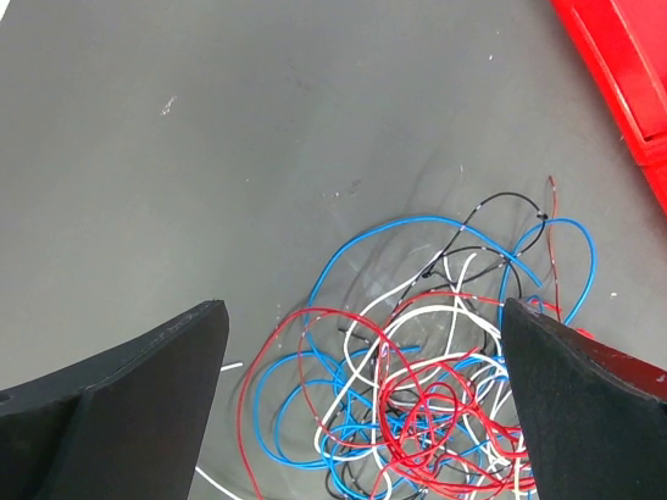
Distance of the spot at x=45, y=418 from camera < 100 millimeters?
yes
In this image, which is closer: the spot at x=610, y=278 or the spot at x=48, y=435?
the spot at x=48, y=435
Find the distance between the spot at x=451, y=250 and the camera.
303 millimeters
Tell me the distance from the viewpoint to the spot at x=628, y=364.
89 millimeters
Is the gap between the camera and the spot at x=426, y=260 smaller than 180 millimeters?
no
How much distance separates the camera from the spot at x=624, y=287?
321 millimeters
